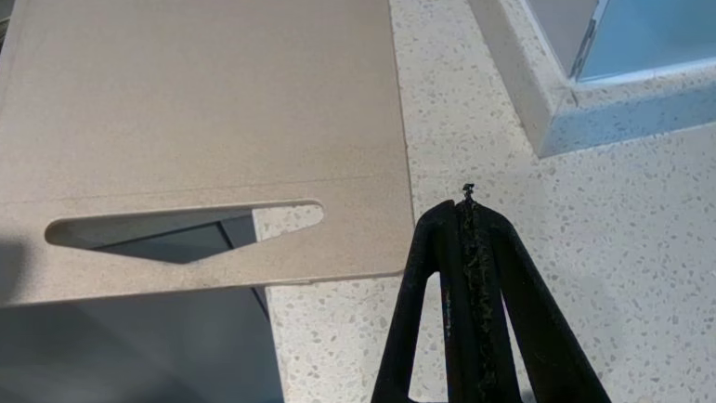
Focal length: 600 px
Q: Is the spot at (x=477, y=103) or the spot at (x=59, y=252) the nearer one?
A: The spot at (x=59, y=252).
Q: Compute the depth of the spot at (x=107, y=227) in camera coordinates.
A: About 0.340 metres.
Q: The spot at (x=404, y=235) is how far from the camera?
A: About 0.329 metres.
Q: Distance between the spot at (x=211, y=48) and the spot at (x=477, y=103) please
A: About 0.178 metres.
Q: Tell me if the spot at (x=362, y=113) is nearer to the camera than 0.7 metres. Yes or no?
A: Yes.
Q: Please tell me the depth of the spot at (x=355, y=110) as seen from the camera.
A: About 0.377 metres.
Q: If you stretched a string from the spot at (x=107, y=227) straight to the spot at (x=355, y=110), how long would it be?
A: About 0.158 metres.
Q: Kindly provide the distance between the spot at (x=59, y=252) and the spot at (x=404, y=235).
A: About 0.183 metres.
